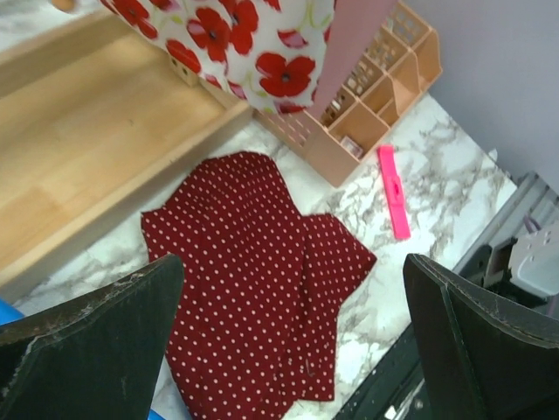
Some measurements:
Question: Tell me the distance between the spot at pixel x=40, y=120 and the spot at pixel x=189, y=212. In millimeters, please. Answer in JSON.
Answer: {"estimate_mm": 233}

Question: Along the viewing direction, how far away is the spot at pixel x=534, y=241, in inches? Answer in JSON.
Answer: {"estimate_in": 16.4}

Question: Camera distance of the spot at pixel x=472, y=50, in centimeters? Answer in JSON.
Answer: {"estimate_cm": 64.8}

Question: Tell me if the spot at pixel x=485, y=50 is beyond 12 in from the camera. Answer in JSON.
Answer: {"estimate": true}

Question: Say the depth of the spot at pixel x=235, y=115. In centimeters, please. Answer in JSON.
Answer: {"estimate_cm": 53.3}

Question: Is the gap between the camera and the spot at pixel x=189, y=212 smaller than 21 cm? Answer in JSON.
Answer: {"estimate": false}

